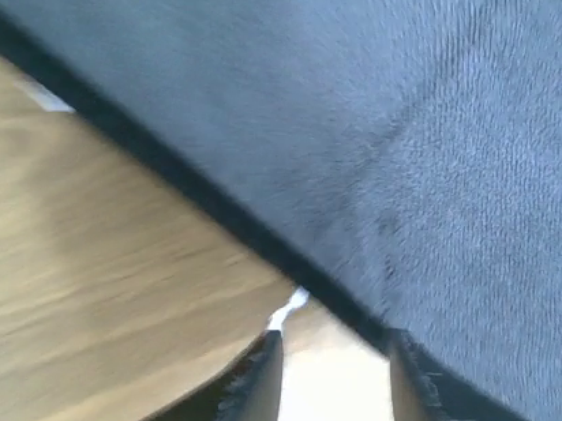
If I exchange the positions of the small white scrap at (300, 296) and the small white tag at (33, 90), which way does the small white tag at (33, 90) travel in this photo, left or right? Right
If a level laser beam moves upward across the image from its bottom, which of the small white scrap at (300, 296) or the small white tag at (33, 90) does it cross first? The small white scrap
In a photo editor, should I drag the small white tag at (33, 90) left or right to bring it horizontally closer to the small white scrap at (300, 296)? Right
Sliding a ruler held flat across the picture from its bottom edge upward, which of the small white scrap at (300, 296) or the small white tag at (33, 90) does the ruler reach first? The small white scrap
